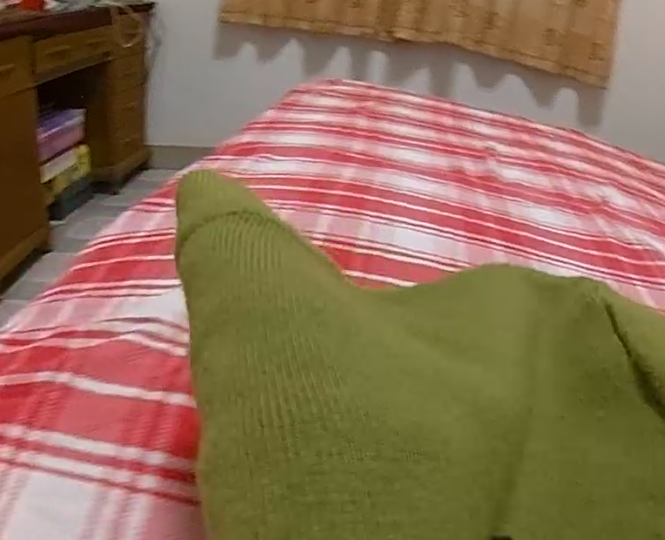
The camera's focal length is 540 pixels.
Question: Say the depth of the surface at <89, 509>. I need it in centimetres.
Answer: 19.7 centimetres

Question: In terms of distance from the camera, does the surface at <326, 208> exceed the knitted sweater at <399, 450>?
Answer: yes

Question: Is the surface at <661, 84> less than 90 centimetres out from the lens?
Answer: no

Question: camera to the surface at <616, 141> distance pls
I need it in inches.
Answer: 77.2 inches

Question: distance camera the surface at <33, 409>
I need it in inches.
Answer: 9.7 inches

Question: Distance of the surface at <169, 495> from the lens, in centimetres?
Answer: 20.8 centimetres

